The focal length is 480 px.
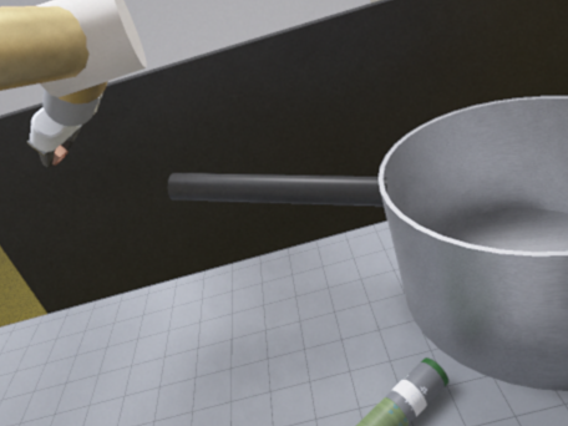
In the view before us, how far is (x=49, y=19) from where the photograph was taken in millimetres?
343

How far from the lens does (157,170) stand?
0.788 meters

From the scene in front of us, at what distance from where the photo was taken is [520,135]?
1.373ft

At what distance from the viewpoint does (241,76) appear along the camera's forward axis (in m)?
0.717

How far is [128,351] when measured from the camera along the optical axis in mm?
449

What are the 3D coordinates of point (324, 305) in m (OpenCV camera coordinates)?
(0.034, 0.080, 0.431)

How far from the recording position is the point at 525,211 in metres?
0.455

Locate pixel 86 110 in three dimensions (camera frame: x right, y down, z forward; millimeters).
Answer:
(-204, -107, 483)

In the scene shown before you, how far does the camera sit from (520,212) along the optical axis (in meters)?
0.456

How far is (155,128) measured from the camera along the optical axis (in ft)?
2.457

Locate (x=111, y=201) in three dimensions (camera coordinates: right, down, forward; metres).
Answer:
(-0.295, -0.022, 0.811)

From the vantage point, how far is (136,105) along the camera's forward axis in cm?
72.5
